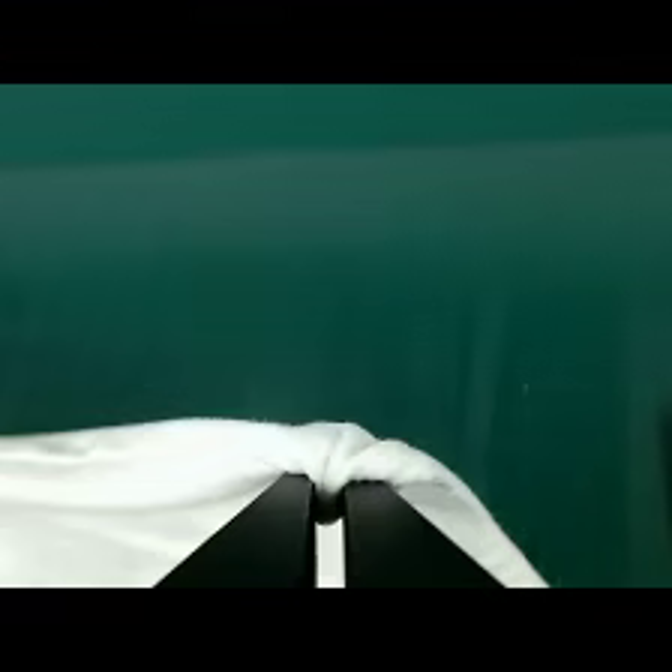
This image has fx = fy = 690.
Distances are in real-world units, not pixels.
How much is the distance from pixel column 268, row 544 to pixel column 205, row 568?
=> 1.3cm
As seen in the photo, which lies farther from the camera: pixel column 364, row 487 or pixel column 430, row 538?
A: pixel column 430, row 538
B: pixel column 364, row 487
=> B
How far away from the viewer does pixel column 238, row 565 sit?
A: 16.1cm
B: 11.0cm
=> B
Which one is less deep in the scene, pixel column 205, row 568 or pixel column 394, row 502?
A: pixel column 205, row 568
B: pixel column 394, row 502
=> A
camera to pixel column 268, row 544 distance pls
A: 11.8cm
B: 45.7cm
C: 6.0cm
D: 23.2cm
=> A
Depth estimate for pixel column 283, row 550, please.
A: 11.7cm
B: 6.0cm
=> A
